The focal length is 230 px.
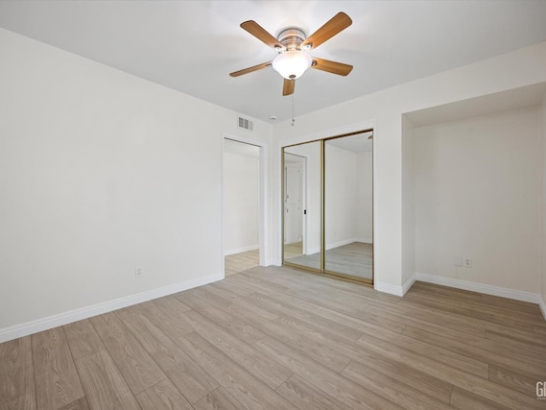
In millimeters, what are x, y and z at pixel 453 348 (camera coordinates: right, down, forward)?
(1476, 1174, 1936)

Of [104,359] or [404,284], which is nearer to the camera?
[104,359]

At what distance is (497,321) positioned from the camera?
237cm

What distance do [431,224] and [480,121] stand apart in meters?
1.48

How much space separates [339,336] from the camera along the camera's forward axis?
2.08m

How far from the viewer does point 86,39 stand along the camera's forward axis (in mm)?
2075

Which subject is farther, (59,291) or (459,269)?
(459,269)

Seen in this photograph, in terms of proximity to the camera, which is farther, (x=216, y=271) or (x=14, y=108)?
(x=216, y=271)

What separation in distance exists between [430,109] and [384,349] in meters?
2.71

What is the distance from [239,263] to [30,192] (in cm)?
320

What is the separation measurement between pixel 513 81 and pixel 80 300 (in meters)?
4.88

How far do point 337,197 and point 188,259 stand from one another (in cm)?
257

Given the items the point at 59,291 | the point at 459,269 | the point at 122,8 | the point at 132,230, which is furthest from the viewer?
the point at 459,269

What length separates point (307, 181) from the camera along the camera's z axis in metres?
4.25

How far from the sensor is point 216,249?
11.7ft

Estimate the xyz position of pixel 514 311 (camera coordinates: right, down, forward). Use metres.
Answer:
(2.61, 1.15, 2.57)

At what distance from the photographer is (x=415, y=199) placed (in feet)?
11.8

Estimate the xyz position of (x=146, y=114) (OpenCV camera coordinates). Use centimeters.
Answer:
(-156, -111, 279)

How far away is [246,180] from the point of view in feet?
19.2

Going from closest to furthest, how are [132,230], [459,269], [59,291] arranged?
[59,291] < [132,230] < [459,269]

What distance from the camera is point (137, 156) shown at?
273 cm

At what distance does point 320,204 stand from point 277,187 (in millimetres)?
878

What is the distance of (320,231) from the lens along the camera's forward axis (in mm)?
4060
